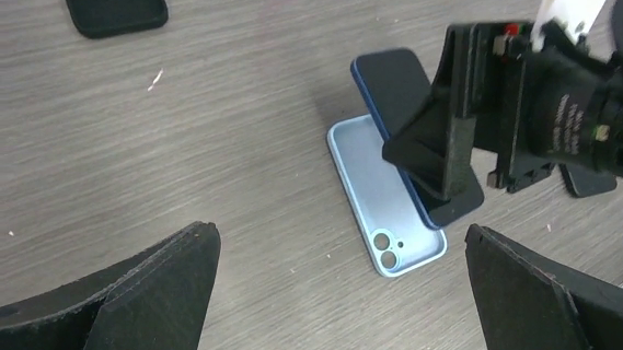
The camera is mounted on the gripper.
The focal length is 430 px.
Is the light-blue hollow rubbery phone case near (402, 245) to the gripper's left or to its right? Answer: right
